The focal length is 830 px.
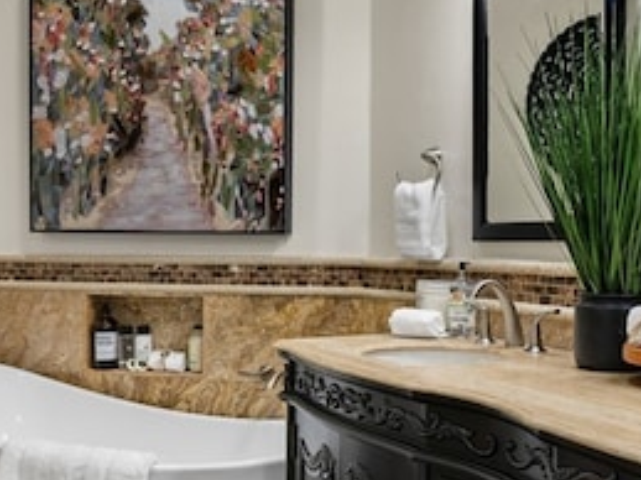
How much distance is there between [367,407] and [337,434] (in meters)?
0.15

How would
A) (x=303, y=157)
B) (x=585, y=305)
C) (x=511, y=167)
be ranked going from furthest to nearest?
(x=303, y=157) > (x=511, y=167) > (x=585, y=305)

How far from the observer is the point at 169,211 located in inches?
117

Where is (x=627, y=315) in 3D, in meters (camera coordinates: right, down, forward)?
(0.60, 0.15, 1.56)

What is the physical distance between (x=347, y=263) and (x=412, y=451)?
1.30m

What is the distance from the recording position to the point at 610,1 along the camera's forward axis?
6.16 feet

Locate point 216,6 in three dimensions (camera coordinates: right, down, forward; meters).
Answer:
(-0.34, -0.79, 2.91)

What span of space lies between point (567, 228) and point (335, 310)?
1.21m

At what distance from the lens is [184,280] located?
2961 millimetres

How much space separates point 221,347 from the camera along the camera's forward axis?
9.48ft

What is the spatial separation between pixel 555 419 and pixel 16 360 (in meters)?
2.52

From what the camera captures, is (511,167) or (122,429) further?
(122,429)

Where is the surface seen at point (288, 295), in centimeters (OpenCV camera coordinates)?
(-10, 19, 281)

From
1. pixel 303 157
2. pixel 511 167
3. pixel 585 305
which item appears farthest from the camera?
pixel 303 157

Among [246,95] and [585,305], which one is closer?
[585,305]

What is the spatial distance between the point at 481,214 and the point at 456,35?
21.3 inches

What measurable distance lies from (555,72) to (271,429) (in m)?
1.51

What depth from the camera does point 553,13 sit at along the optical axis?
2.07 m

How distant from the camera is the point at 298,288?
2.81 meters

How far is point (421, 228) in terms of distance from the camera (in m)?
2.37

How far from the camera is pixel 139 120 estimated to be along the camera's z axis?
3.01 meters

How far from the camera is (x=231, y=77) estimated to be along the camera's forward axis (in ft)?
9.47
